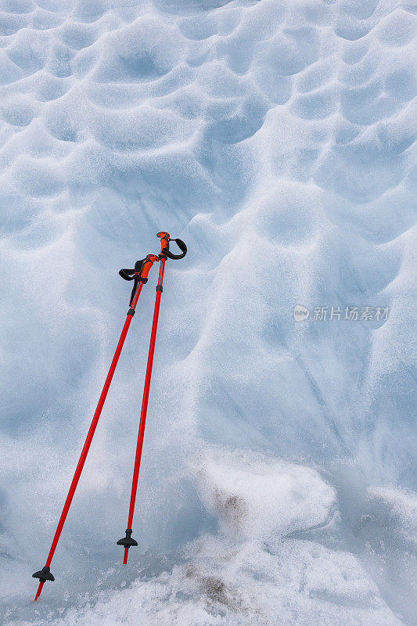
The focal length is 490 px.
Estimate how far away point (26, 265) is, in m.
2.085
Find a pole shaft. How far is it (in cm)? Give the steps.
Position in the image: (89, 435)
Edges: (35, 599), (141, 282)
Span in the image = √((141 − 35)² + (599 − 282)²) = 334 px
Actual span ≈ 102.0 cm
Distance from the camera = focal length × actual span ÷ span in the image = 490 × 102.0 ÷ 334 = 149.6 cm
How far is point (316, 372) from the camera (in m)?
1.840
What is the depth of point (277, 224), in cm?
214.2
